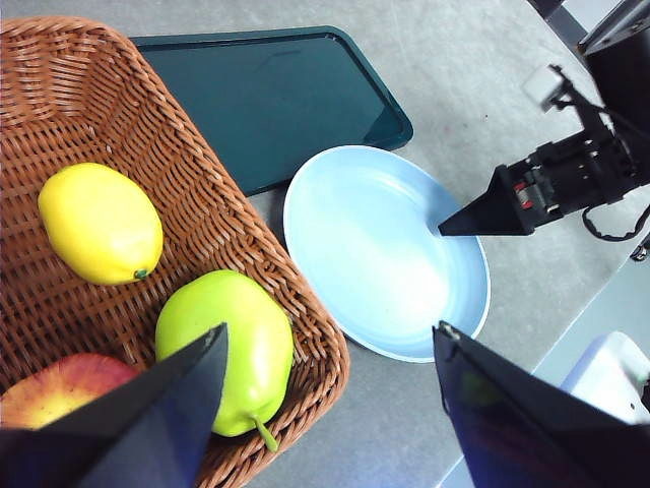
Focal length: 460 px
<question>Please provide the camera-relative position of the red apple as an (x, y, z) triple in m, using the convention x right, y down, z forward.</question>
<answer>(-0.113, 0.060, 0.190)</answer>
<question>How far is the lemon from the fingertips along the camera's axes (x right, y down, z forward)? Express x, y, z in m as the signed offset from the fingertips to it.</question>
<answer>(-0.123, -0.037, 0.112)</answer>
